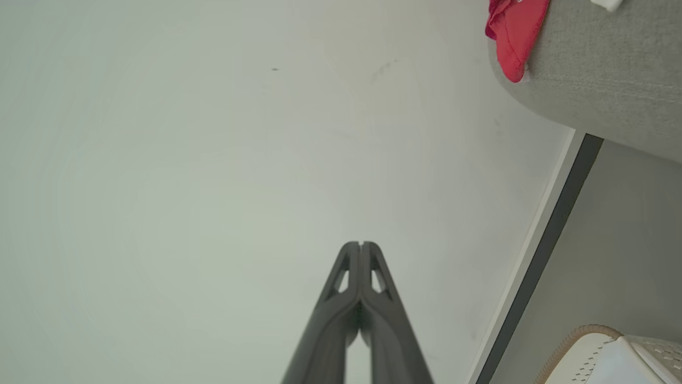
Input: Is the distance from the camera to pixel (239, 264) smaller than the distance from the camera to pixel (206, 10)?
Output: No
Input: What's the range from the camera to pixel (591, 333)? In centimetres, please. Tell me briefly.
Output: Looks like 35.5 cm.
Input: Of pixel (584, 121) and pixel (249, 95), which has the smaller depth? Answer in a sentence.
Output: That would be pixel (584, 121).
